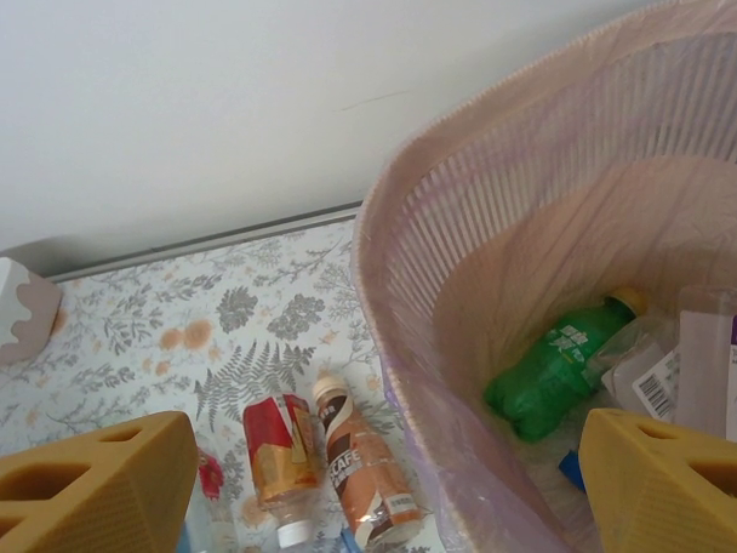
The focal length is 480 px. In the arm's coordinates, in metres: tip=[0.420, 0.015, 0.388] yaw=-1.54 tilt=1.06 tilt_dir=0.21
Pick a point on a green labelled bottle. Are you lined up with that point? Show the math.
Green labelled bottle: at (559, 359)
Where the gripper would land if lowered vertically: (456, 483)
Error right in the picture ~ 0.050 m
Error up in the picture ~ 0.121 m
Picture right, in the arm's axes = (cos(yaw), sin(yaw)) = (cos(-1.54), sin(-1.54)) = (0.031, -1.000)
Picture up, in the arm's axes = (-sin(yaw), cos(yaw)) = (1.000, 0.031)
Move = error right * picture right + error up * picture up = 0.050 * (0.031, -1.000) + 0.121 * (1.000, 0.031) = (0.123, -0.046) m
Target = tip + move = (0.420, 0.015) + (0.123, -0.046) = (0.543, -0.031) m
Distance to move = sqrt(0.123**2 + (-0.046)**2) = 0.131 m
Lined up (within 0.02 m)? 0.131 >= 0.02, so no
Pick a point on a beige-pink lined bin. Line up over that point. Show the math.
Beige-pink lined bin: at (481, 212)
Where the gripper would land if lowered vertically: (456, 483)
Error right in the picture ~ 0.014 m
Error up in the picture ~ 0.164 m
Picture right, in the arm's axes = (cos(yaw), sin(yaw)) = (cos(-1.54), sin(-1.54)) = (0.031, -1.000)
Picture up, in the arm's axes = (-sin(yaw), cos(yaw)) = (1.000, 0.031)
Move = error right * picture right + error up * picture up = 0.014 * (0.031, -1.000) + 0.164 * (1.000, 0.031) = (0.164, -0.009) m
Target = tip + move = (0.420, 0.015) + (0.164, -0.009) = (0.584, 0.006) m
Distance to move = sqrt(0.164**2 + (-0.009)**2) = 0.164 m
Lined up already (within 0.02 m)? 0.164 >= 0.02, so no
